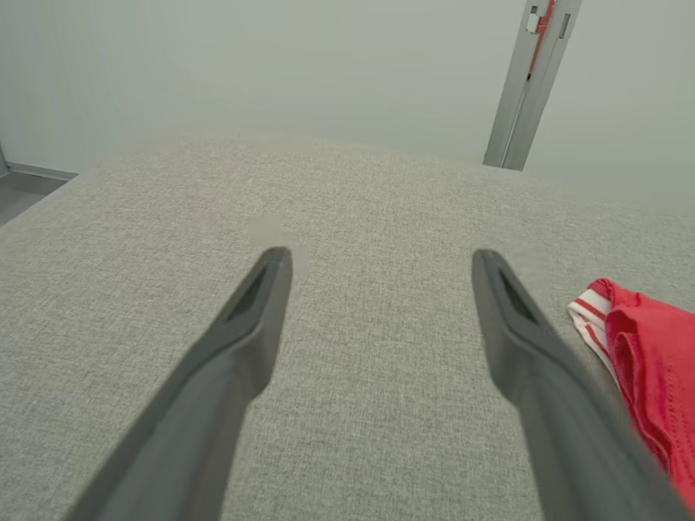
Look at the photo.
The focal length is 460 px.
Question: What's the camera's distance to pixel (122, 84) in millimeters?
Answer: ~828mm

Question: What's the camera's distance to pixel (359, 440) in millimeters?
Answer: ~207mm

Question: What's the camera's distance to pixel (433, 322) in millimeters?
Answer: ~264mm

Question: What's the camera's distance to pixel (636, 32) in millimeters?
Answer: ~624mm

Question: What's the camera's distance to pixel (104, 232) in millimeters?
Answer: ~317mm

